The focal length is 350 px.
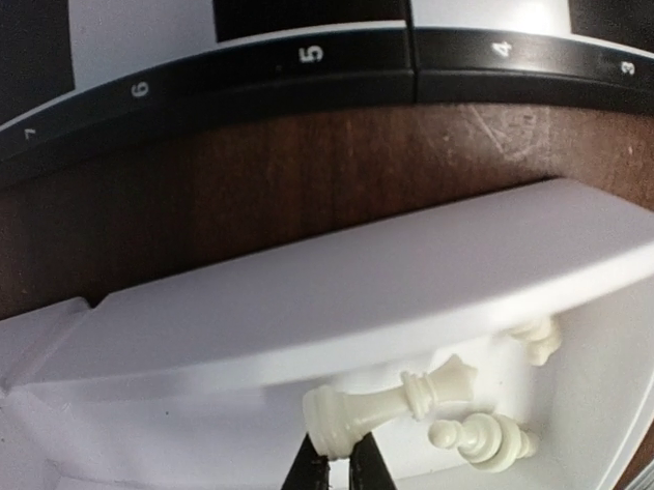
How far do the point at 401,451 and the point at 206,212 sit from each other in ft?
0.33

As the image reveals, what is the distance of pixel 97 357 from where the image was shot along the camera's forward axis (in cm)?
5.4

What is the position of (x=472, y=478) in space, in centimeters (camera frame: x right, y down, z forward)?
(5.4, 8.7, 10.2)

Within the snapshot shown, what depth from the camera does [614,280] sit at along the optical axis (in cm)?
3.7

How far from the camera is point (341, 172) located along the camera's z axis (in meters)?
0.07

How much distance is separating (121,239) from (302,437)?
0.08 metres

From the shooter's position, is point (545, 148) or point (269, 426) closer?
point (545, 148)

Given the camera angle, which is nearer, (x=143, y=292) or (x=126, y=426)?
(x=143, y=292)

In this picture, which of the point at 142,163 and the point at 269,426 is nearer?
the point at 142,163

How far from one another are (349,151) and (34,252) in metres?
0.10

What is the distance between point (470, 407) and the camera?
0.10 metres

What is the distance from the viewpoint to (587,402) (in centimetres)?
7.4

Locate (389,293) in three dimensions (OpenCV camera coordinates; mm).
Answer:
(9, 7, 47)

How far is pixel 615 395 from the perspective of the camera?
61 millimetres

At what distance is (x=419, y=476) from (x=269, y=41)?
0.14 meters

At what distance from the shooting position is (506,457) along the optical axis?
0.09 metres

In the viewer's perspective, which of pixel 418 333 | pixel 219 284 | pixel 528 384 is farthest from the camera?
pixel 528 384

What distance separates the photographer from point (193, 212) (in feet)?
0.26

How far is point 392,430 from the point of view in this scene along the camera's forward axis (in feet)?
0.33

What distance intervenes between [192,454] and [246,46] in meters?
0.13

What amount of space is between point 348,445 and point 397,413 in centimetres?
1.7

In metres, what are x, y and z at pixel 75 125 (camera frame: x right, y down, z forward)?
(-0.051, -0.025, 0.056)

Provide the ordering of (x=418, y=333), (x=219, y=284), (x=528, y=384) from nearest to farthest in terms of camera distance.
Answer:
(x=418, y=333)
(x=219, y=284)
(x=528, y=384)
